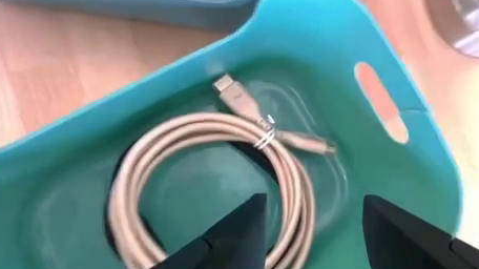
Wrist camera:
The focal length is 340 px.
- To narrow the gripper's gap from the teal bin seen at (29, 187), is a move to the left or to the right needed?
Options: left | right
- left
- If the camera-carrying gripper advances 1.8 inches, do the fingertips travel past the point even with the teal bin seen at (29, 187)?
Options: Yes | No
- No
